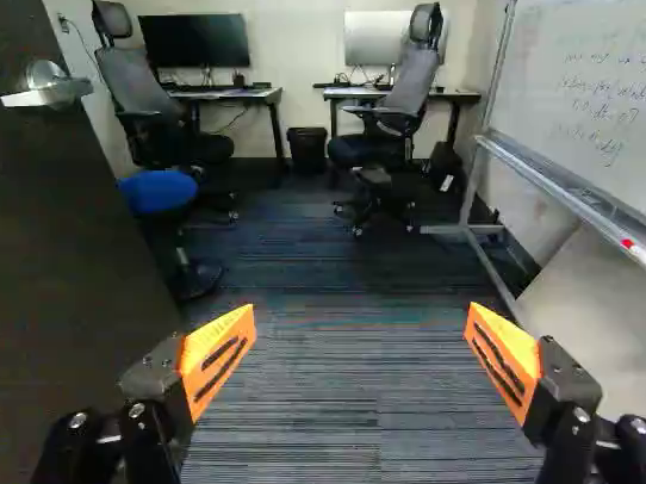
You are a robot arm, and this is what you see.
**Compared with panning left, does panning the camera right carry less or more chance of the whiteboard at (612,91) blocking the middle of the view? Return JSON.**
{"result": "more"}

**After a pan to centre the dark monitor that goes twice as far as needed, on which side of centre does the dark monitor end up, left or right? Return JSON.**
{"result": "right"}

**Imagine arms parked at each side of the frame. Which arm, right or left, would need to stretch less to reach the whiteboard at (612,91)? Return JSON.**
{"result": "right"}

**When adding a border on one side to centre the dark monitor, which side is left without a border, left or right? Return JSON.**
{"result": "right"}

